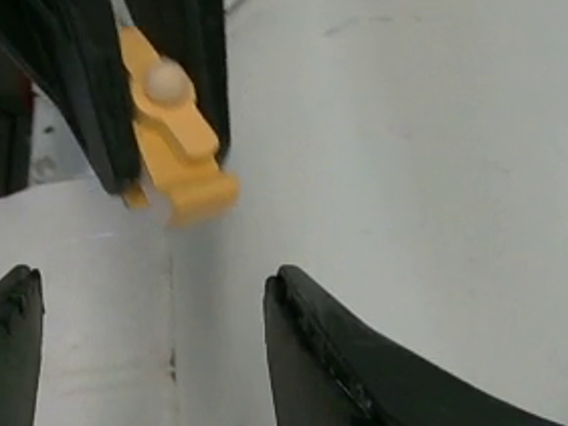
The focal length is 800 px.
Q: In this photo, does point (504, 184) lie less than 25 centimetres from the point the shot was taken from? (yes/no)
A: no
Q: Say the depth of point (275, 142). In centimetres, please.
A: around 48.4 centimetres
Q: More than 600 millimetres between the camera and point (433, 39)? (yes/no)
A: no
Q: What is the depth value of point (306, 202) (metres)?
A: around 0.462 metres
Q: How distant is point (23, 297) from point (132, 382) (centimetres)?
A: around 30.2 centimetres
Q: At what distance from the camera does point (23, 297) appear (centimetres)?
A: around 12.7 centimetres
